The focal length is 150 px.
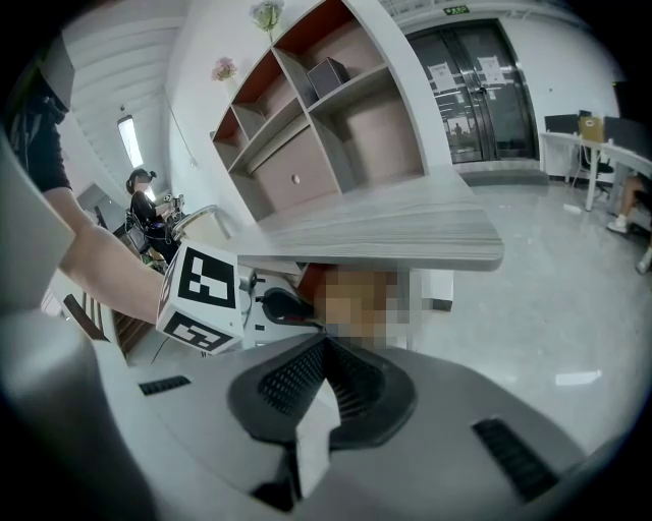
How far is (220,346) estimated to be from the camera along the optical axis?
0.108 m

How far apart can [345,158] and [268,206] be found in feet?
1.913

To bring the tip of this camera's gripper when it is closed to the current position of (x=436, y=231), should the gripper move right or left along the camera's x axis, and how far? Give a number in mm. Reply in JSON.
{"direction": "right", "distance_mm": 108}

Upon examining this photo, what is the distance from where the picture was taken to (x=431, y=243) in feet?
0.373

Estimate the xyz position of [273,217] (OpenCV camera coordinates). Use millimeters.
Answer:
(-246, -196, 687)

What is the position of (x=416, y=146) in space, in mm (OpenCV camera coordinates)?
(261, -329, 351)

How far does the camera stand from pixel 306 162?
1.923ft

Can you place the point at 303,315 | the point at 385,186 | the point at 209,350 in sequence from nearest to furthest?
the point at 209,350 → the point at 303,315 → the point at 385,186

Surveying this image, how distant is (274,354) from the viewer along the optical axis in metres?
0.067

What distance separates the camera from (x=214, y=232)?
1254mm

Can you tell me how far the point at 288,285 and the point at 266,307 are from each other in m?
0.059

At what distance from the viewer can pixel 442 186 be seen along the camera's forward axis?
209 millimetres

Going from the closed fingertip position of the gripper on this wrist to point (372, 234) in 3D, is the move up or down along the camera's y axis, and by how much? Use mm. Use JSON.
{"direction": "up", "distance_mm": 81}

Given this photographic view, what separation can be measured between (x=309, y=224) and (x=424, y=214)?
218mm

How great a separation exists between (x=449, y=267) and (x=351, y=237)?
0.110m

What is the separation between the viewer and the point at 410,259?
0.112 metres

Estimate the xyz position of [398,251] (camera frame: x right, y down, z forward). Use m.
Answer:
(0.061, -0.006, 0.123)

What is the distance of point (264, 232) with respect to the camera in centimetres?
45.8

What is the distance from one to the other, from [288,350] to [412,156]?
1.784 feet

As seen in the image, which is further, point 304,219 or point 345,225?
point 304,219

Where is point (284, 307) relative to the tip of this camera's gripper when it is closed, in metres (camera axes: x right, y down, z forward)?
(-0.054, 0.018, 0.109)

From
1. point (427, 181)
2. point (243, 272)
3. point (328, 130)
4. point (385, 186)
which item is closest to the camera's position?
point (243, 272)

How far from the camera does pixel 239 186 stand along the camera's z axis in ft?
2.468

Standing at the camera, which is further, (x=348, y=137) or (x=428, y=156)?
(x=348, y=137)

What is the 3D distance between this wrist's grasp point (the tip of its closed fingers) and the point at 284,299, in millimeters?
120

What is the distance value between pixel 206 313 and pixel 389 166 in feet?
1.844

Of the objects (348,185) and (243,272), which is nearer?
(243,272)
